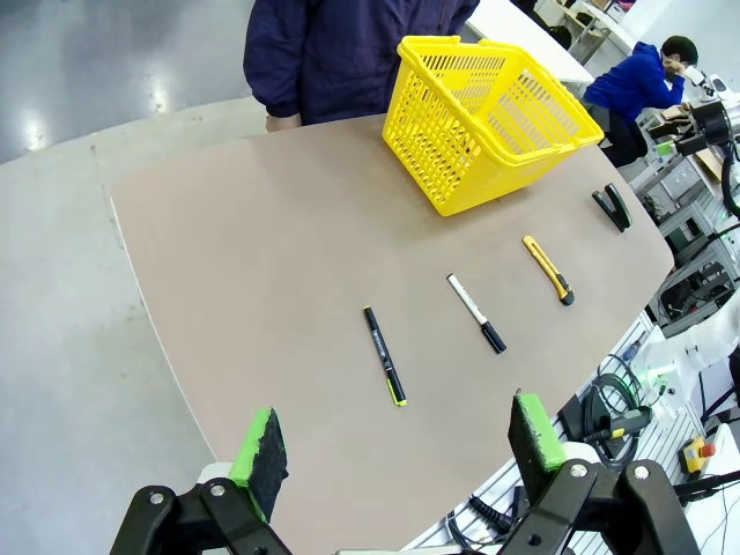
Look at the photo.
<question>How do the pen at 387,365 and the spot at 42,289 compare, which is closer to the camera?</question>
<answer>the pen at 387,365</answer>
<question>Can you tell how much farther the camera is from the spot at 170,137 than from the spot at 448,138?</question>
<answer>107.3cm</answer>
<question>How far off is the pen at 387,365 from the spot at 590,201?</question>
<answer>68.0cm</answer>
